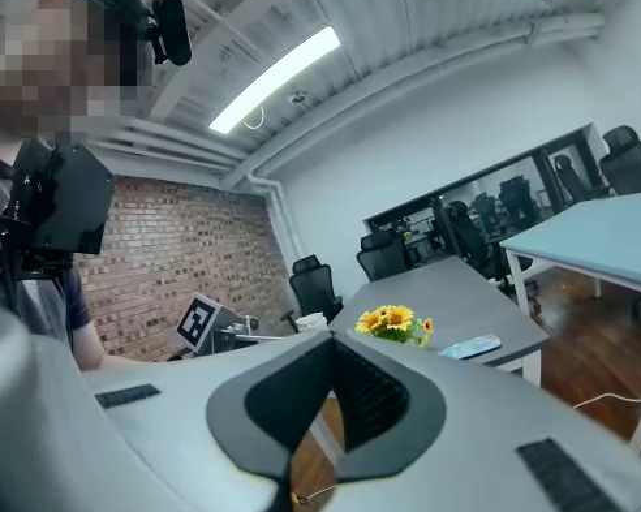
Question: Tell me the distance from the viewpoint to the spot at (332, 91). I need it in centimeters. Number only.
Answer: 189.8

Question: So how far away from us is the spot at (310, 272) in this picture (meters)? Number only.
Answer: 2.212

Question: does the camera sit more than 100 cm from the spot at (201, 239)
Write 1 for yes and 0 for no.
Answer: 1

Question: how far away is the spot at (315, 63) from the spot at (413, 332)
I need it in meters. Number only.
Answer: 2.338

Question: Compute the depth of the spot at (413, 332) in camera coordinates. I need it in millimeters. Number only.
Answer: 420

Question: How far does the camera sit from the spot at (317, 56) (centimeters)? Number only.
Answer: 90.7

